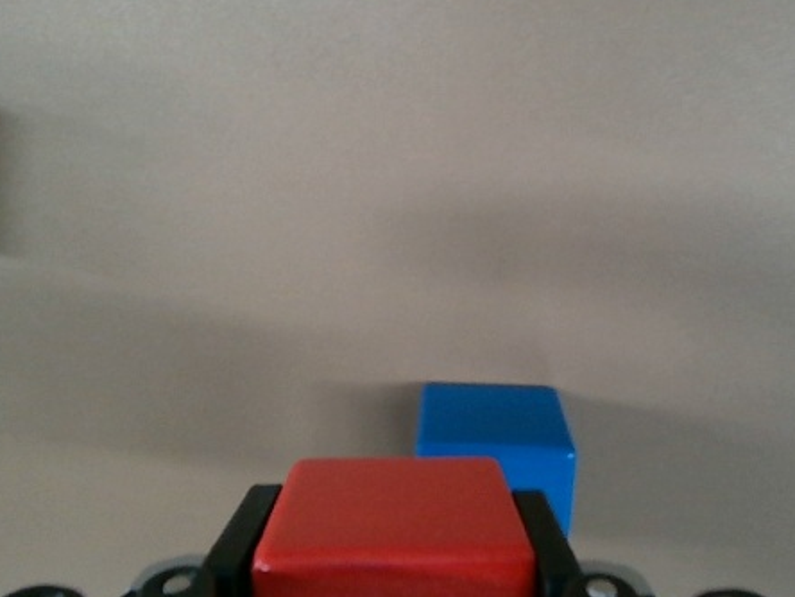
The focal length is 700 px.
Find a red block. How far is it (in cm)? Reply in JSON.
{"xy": [393, 571], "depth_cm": 12.0}
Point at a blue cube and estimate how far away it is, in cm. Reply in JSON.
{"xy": [511, 423], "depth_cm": 22.6}
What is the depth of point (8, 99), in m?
0.231
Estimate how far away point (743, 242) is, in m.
0.242
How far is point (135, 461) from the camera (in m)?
0.264
